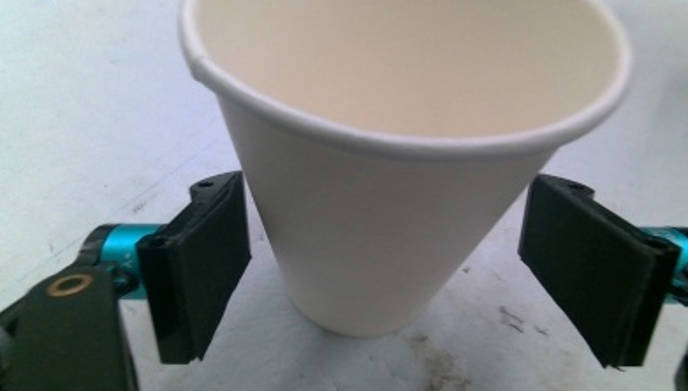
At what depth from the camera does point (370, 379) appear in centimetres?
11.0

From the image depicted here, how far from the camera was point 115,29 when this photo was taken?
225 millimetres

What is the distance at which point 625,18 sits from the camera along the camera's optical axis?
279 mm

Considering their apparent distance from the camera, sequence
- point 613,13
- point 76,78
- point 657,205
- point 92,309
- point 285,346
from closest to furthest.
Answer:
1. point 92,309
2. point 285,346
3. point 657,205
4. point 76,78
5. point 613,13

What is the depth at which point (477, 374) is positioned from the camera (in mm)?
112

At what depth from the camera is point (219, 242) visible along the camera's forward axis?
0.264 ft

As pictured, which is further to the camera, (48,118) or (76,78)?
(76,78)

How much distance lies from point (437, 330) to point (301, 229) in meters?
0.08

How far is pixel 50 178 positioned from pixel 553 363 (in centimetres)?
19.2

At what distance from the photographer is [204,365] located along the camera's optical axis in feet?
0.36

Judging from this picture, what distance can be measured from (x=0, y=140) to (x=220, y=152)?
92 mm

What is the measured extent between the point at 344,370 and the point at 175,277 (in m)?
0.07

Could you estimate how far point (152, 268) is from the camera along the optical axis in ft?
0.21

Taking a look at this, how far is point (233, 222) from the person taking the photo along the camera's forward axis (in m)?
0.09

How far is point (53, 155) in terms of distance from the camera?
0.522 feet

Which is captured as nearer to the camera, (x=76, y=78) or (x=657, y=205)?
(x=657, y=205)

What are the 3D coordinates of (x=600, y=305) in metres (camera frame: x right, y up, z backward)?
(0.047, -0.020, -0.069)

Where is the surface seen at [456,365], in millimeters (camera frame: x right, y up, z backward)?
(34, -51, -114)

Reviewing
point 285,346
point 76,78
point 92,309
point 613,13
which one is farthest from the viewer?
point 613,13

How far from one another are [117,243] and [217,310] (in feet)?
0.08

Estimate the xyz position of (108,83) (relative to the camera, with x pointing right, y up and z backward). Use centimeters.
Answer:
(-11.8, 5.6, -19.2)

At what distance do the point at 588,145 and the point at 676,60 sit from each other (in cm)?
13.1

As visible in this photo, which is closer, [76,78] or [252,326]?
[252,326]
